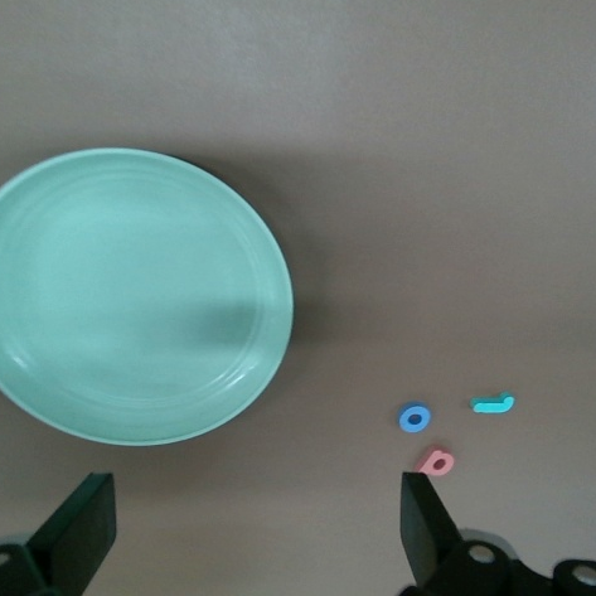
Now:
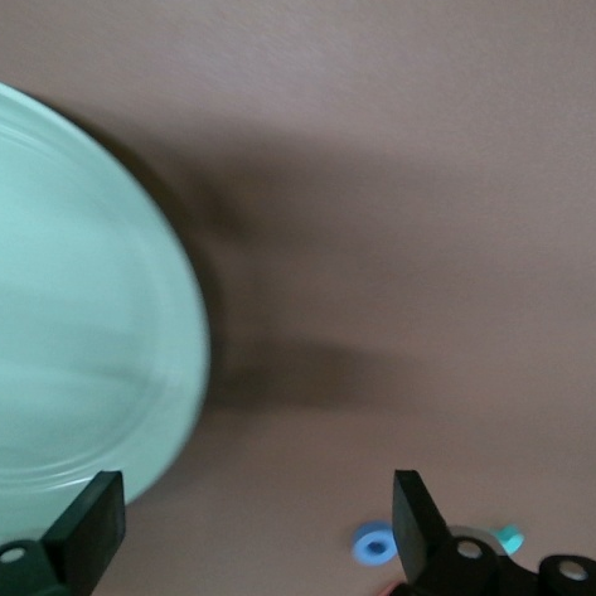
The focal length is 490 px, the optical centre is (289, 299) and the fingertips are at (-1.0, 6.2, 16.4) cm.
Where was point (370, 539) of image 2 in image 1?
[409, 413]
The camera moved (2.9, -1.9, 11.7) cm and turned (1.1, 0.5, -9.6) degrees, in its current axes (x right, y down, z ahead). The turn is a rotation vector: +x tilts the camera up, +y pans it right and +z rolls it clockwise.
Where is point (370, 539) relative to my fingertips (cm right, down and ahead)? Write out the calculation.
Same point in image 1: (409, 413)
Lens distortion: small
Without the rotation = (409, 413) rotated by (-1.1, -0.5, 9.6) degrees = (384, 441)
Disparity in y = 441 - 539 = -98 px
Pixels from centre = 441 - 299 = 142 px
Depth = (focal length * move down - pixels from centre * move ahead) / disparity = (490 * (-1.9) - 142 * 11.7) / (-98) = (-931 - 1661.4) / (-98) = -2592.4 / (-98) = 26.5 cm
Right of the camera = (x - centre x) * depth / focal length = (370 - 289) * 26.5 / 490 = 4.4 cm
Down from the camera = (y - centre y) * depth / focal length = (539 - 299) * 26.5 / 490 = 13.0 cm
From the fingertips = (right, down, depth) - fingertips = (4.4, 13.0, 26.5) - (-1.0, 6.2, 16.4) = (5.4, 6.8, 10.1) cm
If I closed now, would that point be between the fingertips? no
